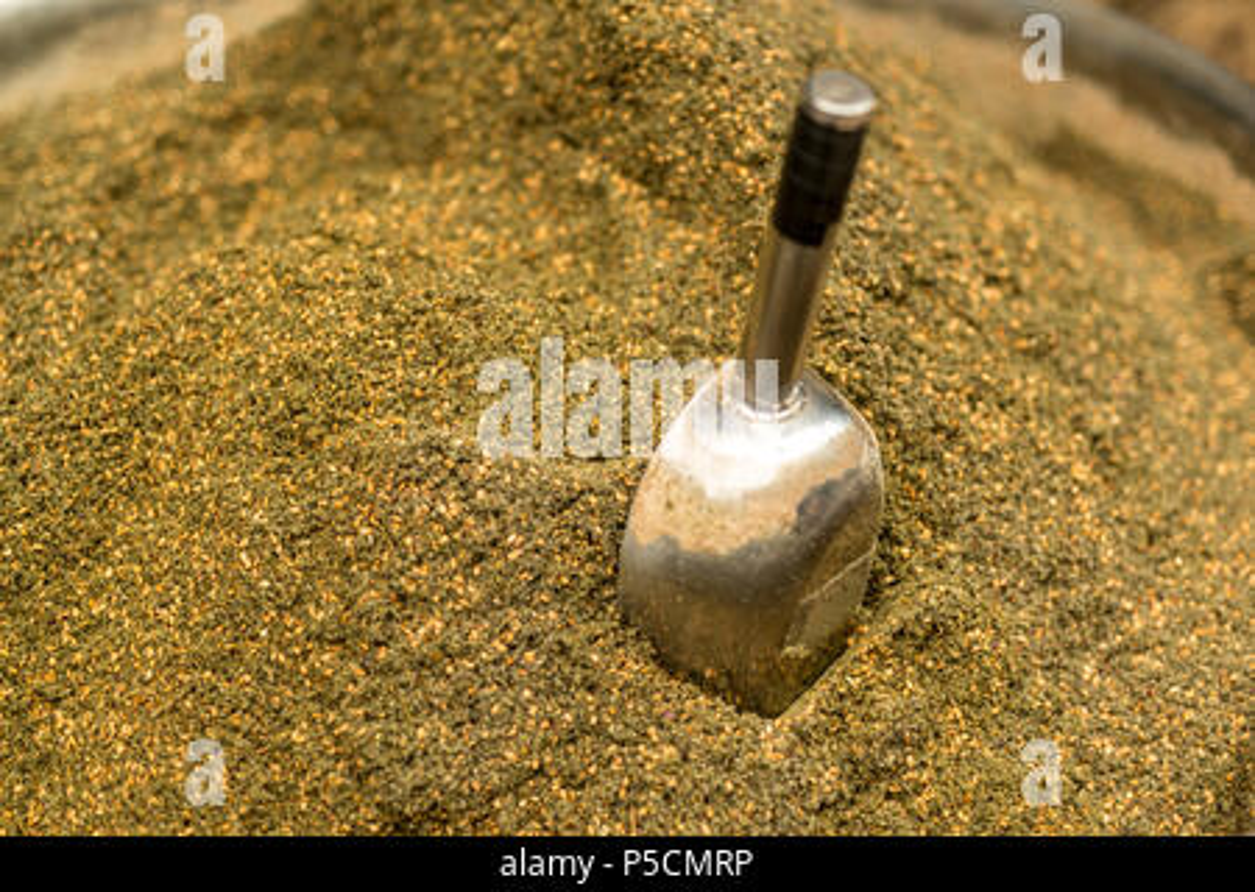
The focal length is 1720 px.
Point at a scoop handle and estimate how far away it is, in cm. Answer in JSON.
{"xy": [804, 232], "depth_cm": 56.5}
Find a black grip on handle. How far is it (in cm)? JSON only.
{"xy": [821, 160], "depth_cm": 54.5}
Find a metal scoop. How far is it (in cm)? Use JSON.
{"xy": [765, 461], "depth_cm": 62.8}
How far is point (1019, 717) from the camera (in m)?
0.671
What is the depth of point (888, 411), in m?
0.688
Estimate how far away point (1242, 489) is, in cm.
78.7
